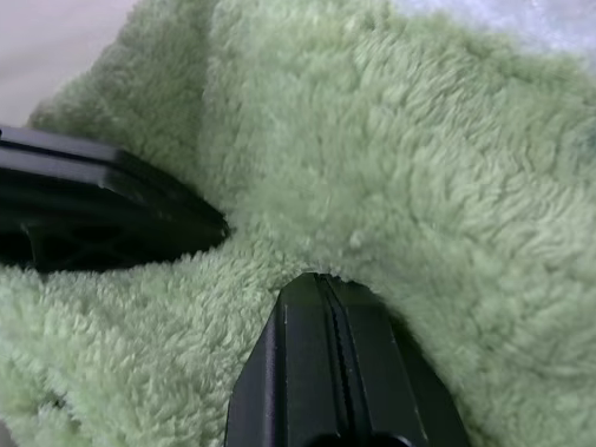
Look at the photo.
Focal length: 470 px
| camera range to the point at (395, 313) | 8.0 centimeters |
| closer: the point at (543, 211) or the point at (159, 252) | the point at (543, 211) |
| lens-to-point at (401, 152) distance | 7.5 centimeters |
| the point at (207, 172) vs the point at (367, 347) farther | the point at (207, 172) |
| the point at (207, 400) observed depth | 7.7 centimeters |
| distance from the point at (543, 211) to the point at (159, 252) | 7.1 centimeters |
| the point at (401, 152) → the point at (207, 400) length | 5.2 centimeters |
